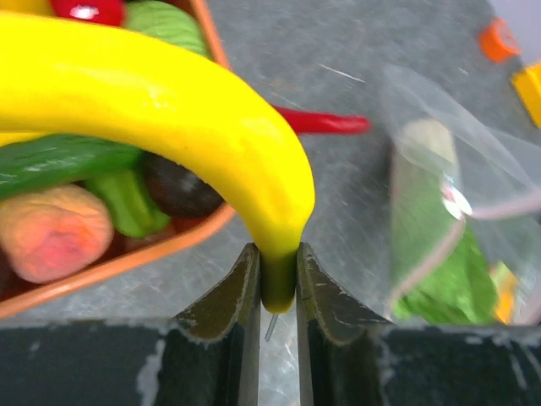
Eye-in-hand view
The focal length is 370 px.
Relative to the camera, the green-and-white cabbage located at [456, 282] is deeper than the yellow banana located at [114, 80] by 17.8 cm.
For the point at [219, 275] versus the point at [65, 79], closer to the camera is the point at [65, 79].
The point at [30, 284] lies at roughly 21.6 cm from the camera.
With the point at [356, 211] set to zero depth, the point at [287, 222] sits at -34.9 cm.
